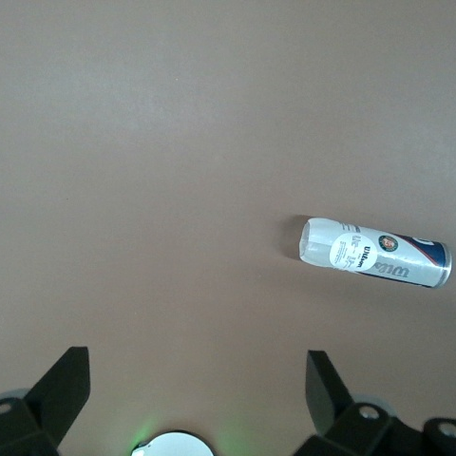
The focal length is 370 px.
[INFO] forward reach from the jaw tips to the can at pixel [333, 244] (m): 0.38
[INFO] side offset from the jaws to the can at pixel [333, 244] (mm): right 176
